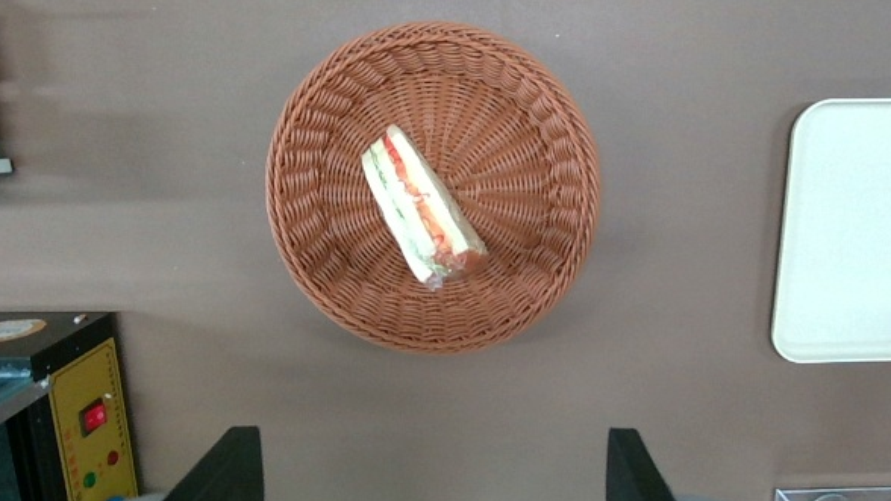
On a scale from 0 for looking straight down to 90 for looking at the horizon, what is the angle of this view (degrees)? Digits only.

13

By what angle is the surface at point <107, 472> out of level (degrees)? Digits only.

89

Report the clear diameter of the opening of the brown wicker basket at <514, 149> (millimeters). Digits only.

274

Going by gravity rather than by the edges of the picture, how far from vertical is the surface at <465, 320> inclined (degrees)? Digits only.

38

